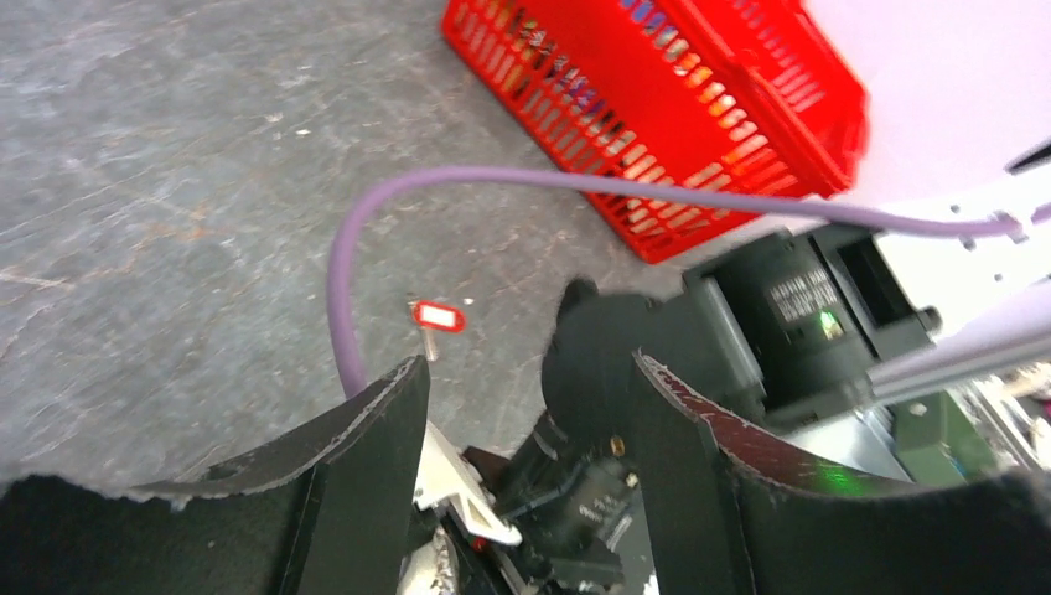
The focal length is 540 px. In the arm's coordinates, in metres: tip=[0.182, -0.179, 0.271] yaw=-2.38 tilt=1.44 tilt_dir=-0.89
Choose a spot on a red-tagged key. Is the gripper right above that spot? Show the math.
Red-tagged key: pixel (439, 316)
Where the gripper would land: (307, 507)
Offset right in the picture ≈ 0.075 m
Offset up in the picture ≈ 0.160 m
Picture right, in the arm's axes = (cos(yaw), sin(yaw)) = (cos(-2.38), sin(-2.38)) = (-0.724, -0.690)
Picture up, in the arm's axes = (-sin(yaw), cos(yaw)) = (0.690, -0.724)
Move = offset right × picture right + offset up × picture up = 0.075 × (-0.724, -0.690) + 0.160 × (0.690, -0.724) = (0.056, -0.168) m
Target = tip + move = (0.182, -0.179) + (0.056, -0.168) = (0.238, -0.347) m
Length of the move = √(0.056² + (-0.168)²) = 0.177 m
Lined up (within 0.02 m)? 0.177 ≥ 0.02, so no
